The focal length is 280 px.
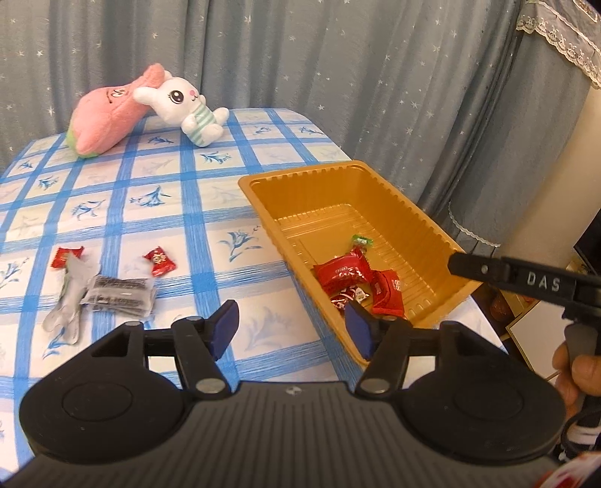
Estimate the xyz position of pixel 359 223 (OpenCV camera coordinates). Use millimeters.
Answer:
(101, -21, 420)

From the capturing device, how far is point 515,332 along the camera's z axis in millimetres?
1017

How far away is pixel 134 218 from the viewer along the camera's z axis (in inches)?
13.82

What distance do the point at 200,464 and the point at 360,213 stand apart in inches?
16.75

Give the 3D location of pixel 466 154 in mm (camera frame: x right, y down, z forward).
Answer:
(856, -411, 1157)

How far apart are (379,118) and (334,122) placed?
0.819 ft

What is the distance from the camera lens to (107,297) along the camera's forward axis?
0.782 feet

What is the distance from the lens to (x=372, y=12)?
24.26 inches

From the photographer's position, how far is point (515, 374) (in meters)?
0.051

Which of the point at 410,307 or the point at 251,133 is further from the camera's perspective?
the point at 251,133

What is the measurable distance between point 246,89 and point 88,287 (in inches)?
24.82

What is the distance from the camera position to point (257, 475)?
1.38 inches

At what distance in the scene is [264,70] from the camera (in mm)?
704

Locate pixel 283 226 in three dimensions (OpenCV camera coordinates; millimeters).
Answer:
(-13, -15, 388)

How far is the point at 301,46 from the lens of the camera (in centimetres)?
68.2

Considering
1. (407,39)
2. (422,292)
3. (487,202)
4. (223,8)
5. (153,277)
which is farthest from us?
(487,202)

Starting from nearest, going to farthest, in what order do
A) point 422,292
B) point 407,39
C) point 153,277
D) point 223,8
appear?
point 153,277, point 422,292, point 223,8, point 407,39

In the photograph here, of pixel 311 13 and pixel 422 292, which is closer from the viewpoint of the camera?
pixel 422 292

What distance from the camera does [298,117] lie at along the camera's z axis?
708mm

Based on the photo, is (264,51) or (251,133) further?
(264,51)

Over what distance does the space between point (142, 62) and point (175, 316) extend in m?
0.701

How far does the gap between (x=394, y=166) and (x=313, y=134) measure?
2.075 feet

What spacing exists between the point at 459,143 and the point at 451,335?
1.335m
